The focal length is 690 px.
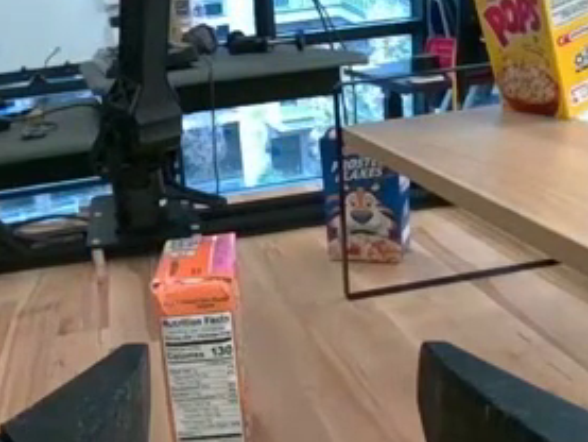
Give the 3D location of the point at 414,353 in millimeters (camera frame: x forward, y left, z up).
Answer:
(500, -85, -95)

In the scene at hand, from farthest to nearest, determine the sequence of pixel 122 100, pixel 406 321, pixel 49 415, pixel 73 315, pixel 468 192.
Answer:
pixel 122 100 → pixel 73 315 → pixel 406 321 → pixel 468 192 → pixel 49 415

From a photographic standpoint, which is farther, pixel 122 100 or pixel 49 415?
pixel 122 100

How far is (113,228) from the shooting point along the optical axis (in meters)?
0.770

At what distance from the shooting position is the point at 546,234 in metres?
0.296

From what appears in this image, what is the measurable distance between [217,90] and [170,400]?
0.839 metres

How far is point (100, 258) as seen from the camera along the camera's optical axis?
713 mm

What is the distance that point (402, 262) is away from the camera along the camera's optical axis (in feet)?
2.185

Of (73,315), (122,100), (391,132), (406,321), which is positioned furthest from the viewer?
(122,100)

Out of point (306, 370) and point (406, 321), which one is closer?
point (306, 370)

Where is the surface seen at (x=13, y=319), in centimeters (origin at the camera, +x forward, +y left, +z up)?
(60.1, 25.5, -9.0)

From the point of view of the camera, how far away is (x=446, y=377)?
3.75 inches

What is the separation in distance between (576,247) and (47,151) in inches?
36.60

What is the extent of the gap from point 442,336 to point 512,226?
21.8cm

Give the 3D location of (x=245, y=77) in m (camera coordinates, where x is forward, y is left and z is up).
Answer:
(1.139, 0.083, 0.234)

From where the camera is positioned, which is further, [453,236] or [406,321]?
[453,236]

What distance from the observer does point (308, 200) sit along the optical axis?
83.7 centimetres

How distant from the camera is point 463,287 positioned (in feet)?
1.983

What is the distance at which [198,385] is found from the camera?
0.348 metres

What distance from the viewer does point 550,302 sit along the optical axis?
1.857ft

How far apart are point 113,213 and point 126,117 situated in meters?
0.174

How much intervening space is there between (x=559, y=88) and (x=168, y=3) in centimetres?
36.3

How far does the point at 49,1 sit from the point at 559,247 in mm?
2368
